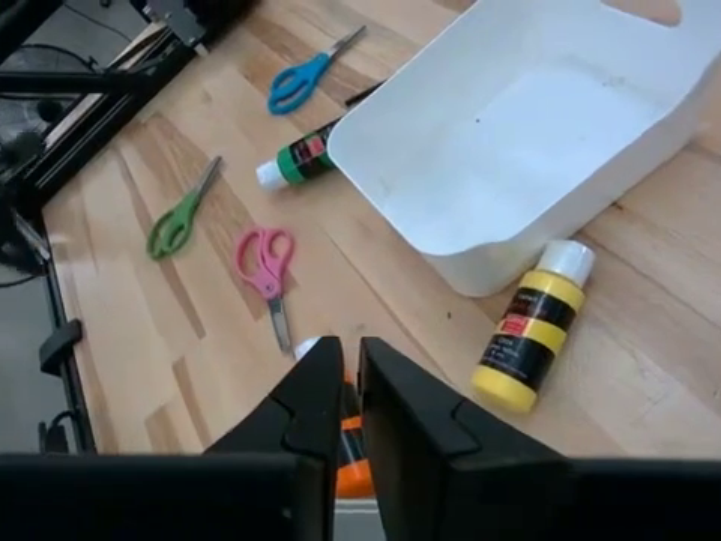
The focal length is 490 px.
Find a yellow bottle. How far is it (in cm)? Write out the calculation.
Location: (526, 343)
Opposite edges: (496, 403), (577, 242)
Apparent span = sqrt((577 - 496)^2 + (403 - 242)^2) = 180 px
Actual span ≈ 10.2 cm
Distance from the camera = focal length * actual span / apparent span = 490 * 10.2 / 180 = 27.8 cm
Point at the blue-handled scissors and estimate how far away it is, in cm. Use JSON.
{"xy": [296, 81], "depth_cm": 49.8}
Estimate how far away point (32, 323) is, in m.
2.085
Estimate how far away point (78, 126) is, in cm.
67.0
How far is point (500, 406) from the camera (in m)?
0.281
